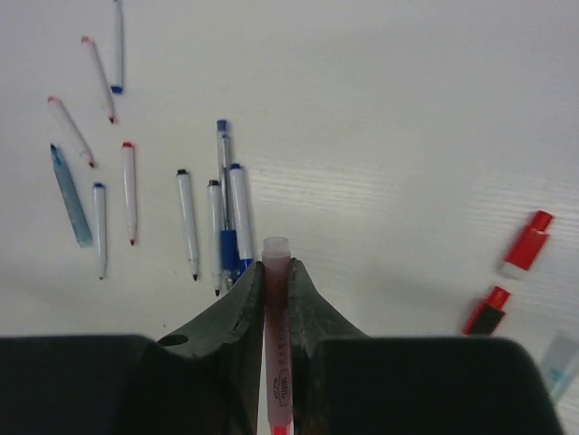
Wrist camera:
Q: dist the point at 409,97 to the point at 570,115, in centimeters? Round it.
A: Roughly 9 cm.
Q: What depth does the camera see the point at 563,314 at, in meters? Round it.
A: 0.20 m or so.
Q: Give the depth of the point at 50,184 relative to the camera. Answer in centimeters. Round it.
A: It's about 35 cm away.
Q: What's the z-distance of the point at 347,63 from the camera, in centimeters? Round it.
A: Around 25 cm.
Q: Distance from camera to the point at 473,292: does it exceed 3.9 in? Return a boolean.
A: true
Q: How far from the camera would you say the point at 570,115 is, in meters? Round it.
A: The depth is 0.20 m.
